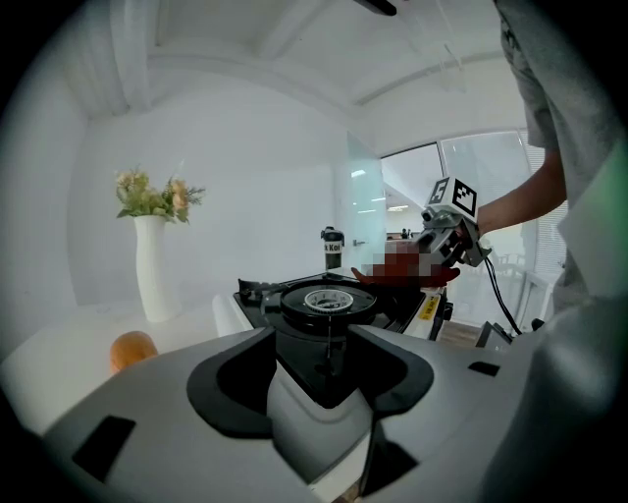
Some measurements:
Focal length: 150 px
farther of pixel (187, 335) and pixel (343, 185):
pixel (343, 185)
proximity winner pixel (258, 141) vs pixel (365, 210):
pixel (258, 141)
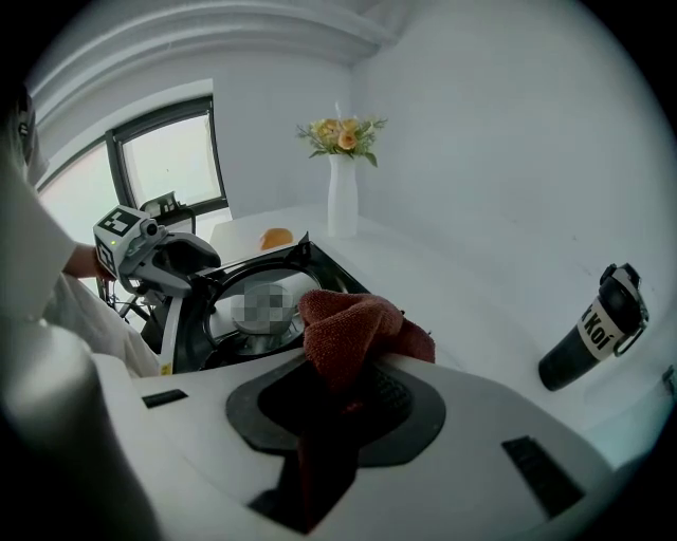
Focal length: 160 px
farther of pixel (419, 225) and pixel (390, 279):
pixel (419, 225)
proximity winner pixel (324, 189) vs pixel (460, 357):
pixel (460, 357)
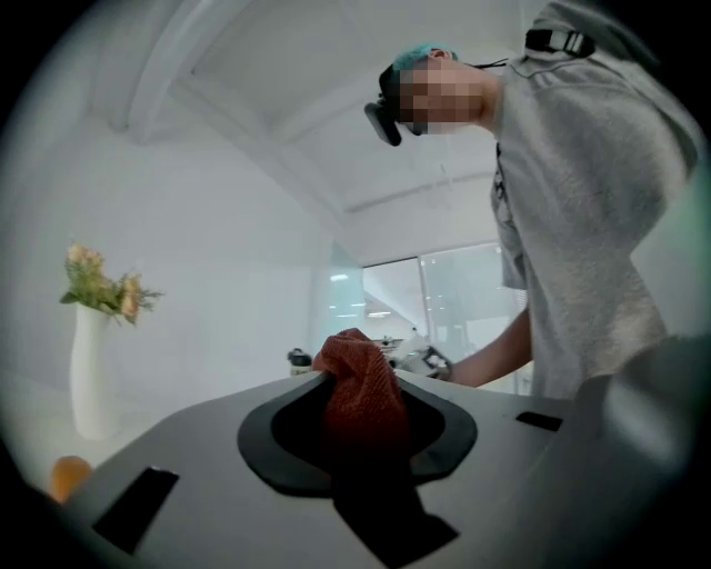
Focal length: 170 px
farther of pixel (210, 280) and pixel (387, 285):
pixel (387, 285)
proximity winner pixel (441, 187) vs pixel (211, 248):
pixel (211, 248)
